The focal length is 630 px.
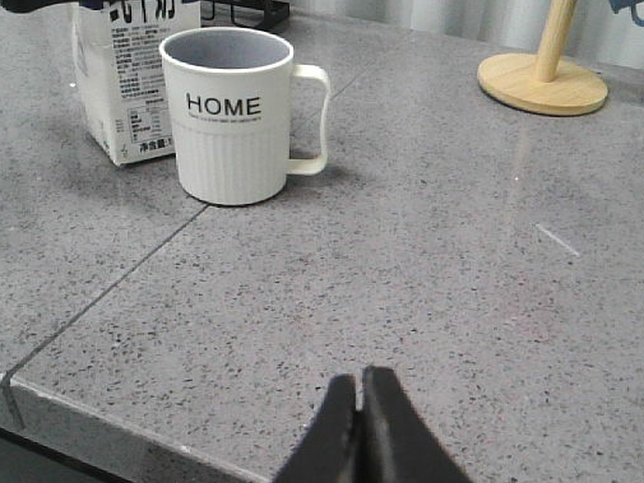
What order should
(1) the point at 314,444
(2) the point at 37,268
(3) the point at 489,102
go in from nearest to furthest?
(1) the point at 314,444 → (2) the point at 37,268 → (3) the point at 489,102

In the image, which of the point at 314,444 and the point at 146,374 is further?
the point at 146,374

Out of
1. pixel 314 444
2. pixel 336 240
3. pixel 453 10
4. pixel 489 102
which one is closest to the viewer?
pixel 314 444

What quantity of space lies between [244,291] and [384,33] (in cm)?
49.5

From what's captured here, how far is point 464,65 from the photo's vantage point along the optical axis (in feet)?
2.214

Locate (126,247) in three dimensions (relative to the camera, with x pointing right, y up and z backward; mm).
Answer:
(-118, -4, -387)

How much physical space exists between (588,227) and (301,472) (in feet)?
1.298

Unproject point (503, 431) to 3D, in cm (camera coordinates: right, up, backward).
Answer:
(8.3, -8.7, -28.4)

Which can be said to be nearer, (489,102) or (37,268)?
(37,268)

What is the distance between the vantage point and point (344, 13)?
825 millimetres

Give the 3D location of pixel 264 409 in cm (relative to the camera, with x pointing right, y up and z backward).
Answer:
(-2.6, -7.7, -29.0)

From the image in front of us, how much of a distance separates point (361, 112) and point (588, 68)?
0.298m

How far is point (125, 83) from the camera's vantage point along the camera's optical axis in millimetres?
428

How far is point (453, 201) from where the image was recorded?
446mm

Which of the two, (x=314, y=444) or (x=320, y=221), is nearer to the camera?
(x=314, y=444)

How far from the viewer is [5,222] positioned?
40.3 cm

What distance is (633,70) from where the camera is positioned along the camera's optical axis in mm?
687

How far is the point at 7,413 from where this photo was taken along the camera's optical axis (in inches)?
12.28

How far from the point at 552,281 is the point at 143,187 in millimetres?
279

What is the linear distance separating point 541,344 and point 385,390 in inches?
9.95

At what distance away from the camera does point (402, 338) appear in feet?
1.085

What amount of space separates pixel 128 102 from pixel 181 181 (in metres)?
0.064

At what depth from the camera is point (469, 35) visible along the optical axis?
2.658 ft
